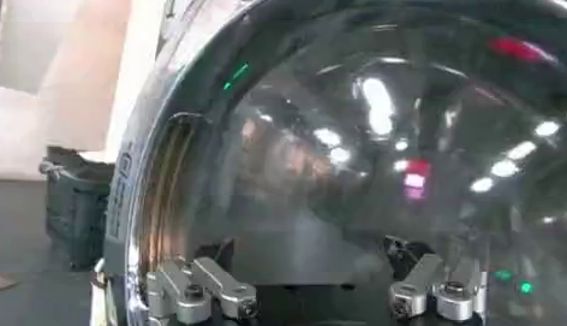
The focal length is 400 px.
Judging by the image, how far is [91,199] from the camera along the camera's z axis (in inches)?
61.78

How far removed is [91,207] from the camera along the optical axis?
1.579 m

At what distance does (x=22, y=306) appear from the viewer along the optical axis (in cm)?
129.2

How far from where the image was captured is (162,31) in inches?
19.85

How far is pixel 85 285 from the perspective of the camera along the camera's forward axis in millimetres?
1529

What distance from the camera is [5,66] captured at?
141.7 cm

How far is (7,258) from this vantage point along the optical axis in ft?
5.373

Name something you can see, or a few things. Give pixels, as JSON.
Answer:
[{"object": "door", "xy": [387, 106]}]
